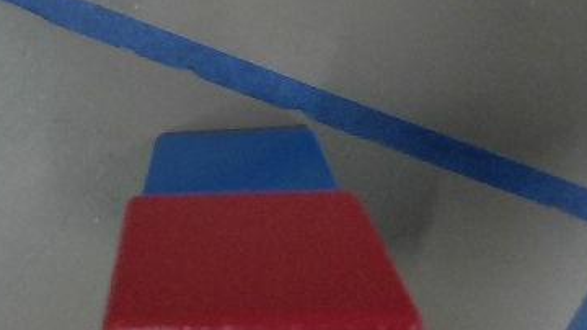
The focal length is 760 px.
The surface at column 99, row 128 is 0 mm above the work surface.
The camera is 220 mm above the work surface.
